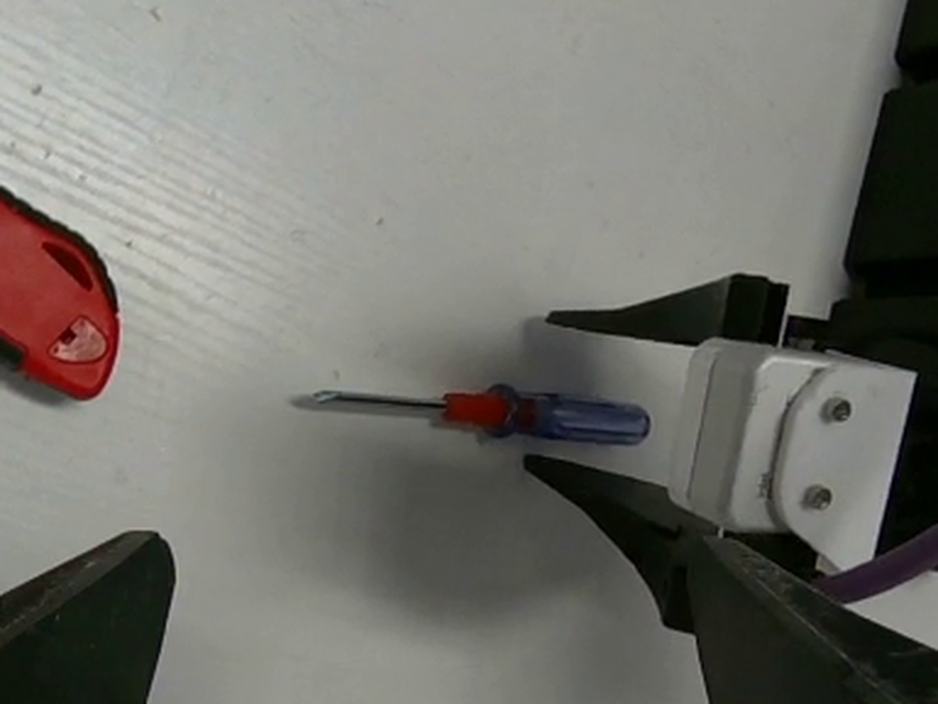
In this photo, which way should my eyes move to go from the handle seen at 8,270 to the screwdriver seen at 497,411, right or left? Right.
Imagine a barrier running down the left edge of the frame. Which would be nearer to it sideways, the screwdriver seen at 497,411 or the handle seen at 8,270? The handle.
